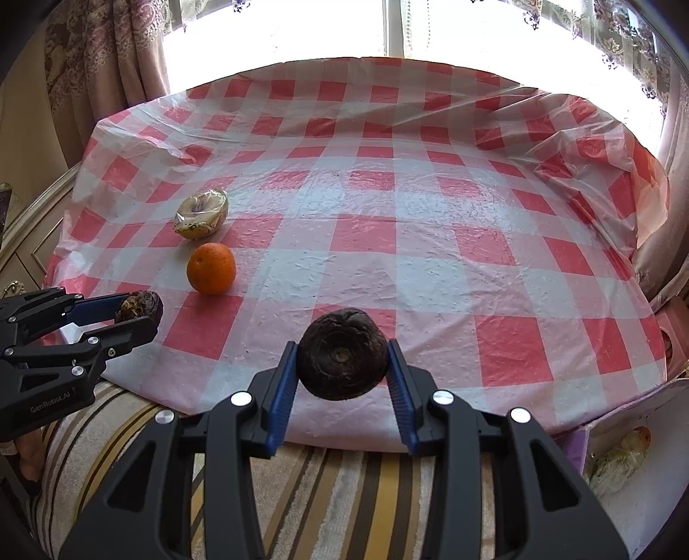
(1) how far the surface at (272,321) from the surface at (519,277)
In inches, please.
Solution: ~8.1 inches.
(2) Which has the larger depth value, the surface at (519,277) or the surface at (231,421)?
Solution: The surface at (519,277).
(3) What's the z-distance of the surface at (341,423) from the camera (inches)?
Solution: ~5.2 inches.
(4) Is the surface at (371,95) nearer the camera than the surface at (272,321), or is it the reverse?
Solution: The surface at (272,321).
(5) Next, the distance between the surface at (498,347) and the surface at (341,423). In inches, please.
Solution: ~4.4 inches.
